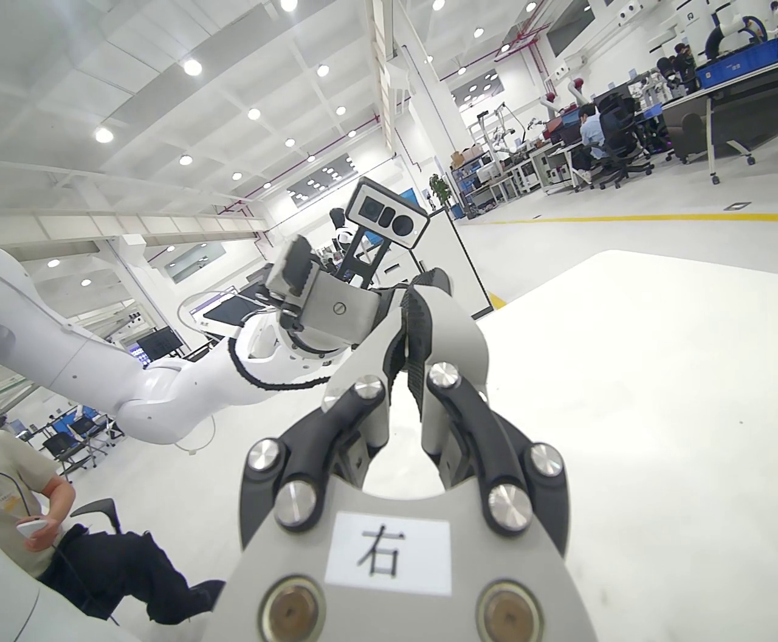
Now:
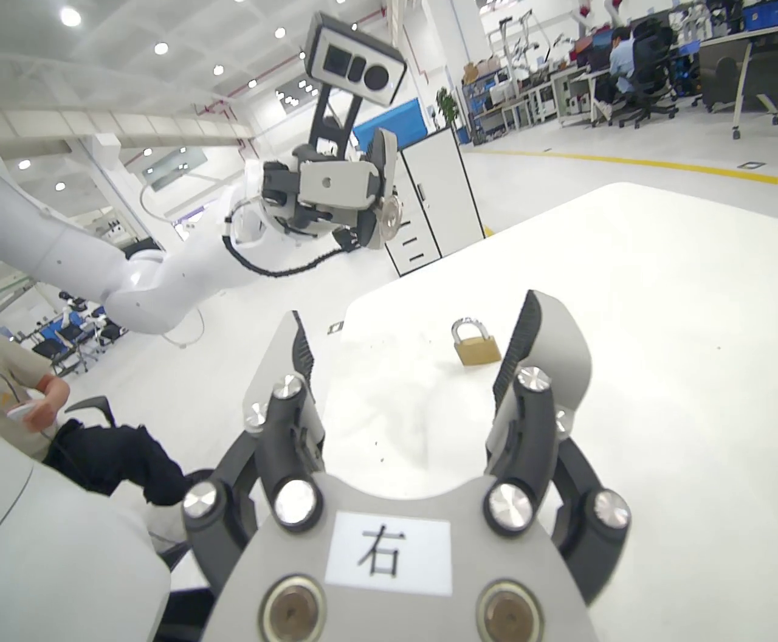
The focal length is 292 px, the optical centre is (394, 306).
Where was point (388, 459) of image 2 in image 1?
hidden
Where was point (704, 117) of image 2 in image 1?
[680, 168]
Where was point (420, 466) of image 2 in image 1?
hidden
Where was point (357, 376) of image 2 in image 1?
[372, 472]
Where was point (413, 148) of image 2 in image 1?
hidden
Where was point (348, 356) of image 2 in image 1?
hidden
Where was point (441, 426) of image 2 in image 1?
hidden
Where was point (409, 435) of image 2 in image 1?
hidden
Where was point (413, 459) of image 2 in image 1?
hidden
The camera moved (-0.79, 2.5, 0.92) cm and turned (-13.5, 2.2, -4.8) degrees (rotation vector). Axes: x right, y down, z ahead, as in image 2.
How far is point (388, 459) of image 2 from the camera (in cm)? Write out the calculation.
Match in image 1: hidden, so can't triangulate
Estimated depth: about 28.1 cm
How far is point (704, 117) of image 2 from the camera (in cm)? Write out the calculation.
Match in image 1: (680, 168)
Lens distortion: too large to triangulate
Estimated depth: about 246.6 cm
